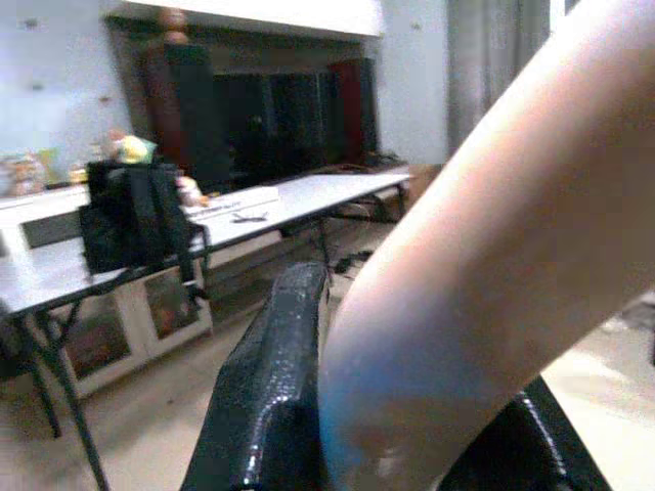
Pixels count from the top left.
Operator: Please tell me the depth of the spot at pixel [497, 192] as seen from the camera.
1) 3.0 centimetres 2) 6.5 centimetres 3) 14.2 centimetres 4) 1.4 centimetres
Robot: 2)
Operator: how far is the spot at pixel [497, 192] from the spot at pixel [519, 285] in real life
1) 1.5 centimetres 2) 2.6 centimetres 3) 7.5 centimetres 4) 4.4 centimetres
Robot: 1)
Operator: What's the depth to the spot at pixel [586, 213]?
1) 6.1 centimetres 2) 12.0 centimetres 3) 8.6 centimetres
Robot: 1)
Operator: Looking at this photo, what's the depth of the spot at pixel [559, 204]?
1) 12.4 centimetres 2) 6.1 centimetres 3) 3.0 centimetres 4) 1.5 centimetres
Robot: 2)
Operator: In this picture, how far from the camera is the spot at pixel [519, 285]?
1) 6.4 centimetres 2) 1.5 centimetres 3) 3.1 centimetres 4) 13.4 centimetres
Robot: 1)
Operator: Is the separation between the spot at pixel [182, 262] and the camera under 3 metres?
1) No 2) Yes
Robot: 2)
